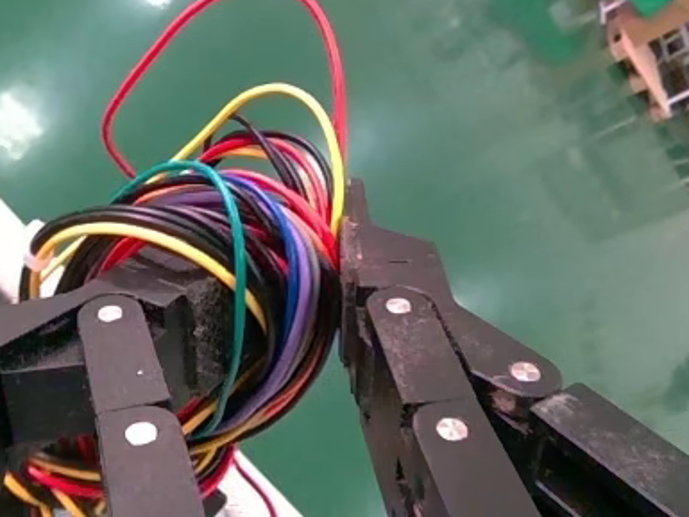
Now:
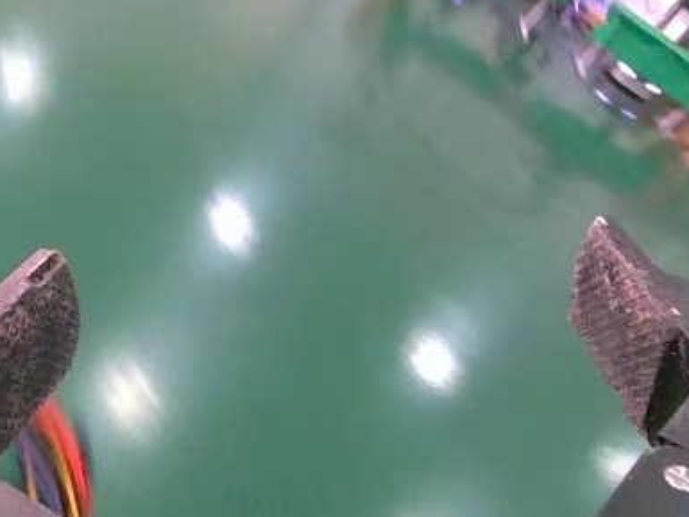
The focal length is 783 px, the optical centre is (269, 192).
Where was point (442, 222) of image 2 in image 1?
[372, 29]
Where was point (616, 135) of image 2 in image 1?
[556, 4]
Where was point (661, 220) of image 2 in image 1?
[567, 96]
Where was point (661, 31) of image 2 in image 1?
out of view
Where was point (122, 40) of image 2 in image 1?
out of view
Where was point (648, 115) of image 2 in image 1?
out of view
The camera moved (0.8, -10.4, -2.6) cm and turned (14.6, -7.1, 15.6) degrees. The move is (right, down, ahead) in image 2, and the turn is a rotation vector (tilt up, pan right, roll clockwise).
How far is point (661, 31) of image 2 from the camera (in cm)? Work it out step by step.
Match in image 1: out of view, so can't triangulate
Estimated depth ≈ 477.2 cm
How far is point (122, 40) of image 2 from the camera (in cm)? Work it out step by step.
Match in image 1: out of view, so can't triangulate
Estimated depth ≈ 240.9 cm
